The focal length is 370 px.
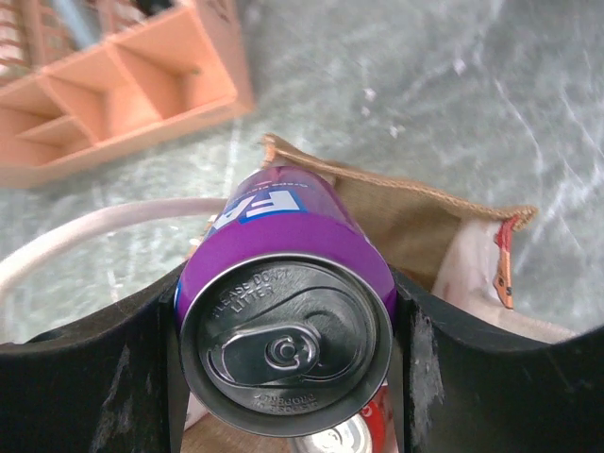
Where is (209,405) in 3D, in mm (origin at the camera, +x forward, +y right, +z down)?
(98, -26, 48)

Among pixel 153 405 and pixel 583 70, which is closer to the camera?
pixel 153 405

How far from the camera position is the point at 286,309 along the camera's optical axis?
0.094 m

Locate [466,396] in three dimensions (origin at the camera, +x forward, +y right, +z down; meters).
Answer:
(0.064, 0.028, 0.030)

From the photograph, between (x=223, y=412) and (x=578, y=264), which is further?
(x=578, y=264)

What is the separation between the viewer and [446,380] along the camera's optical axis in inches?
2.85

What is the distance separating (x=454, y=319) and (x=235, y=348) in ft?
0.177

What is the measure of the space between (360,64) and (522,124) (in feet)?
0.480

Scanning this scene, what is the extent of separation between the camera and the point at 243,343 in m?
0.093

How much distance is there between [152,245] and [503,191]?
1.144 ft

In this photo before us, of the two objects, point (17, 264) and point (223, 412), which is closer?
point (223, 412)

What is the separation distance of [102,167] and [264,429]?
412 mm

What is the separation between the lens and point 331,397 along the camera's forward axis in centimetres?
9.9

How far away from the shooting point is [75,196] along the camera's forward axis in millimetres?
435

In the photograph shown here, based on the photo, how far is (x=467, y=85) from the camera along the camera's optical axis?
0.310m

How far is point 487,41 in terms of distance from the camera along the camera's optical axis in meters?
0.306

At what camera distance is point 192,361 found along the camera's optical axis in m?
0.096
